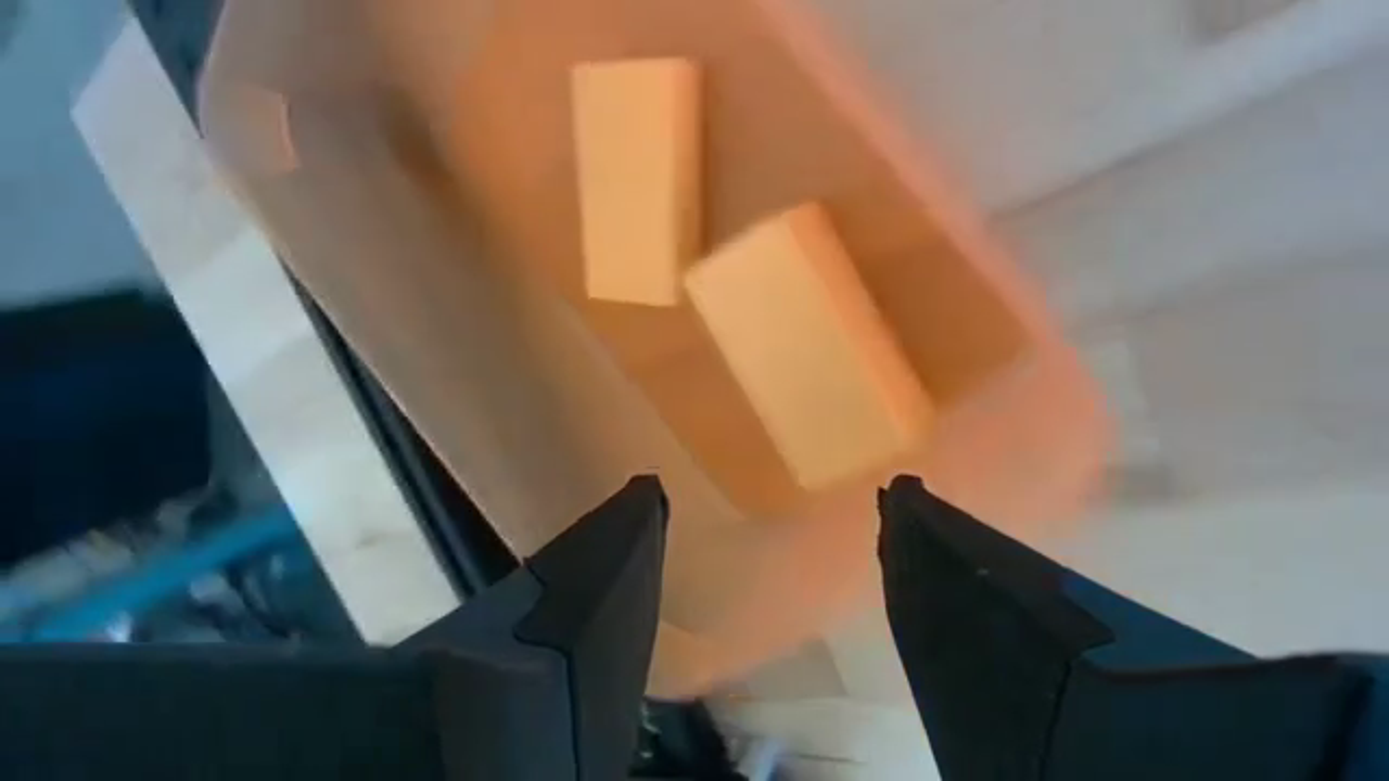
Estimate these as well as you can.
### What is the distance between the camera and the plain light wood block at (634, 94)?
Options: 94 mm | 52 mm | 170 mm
170 mm

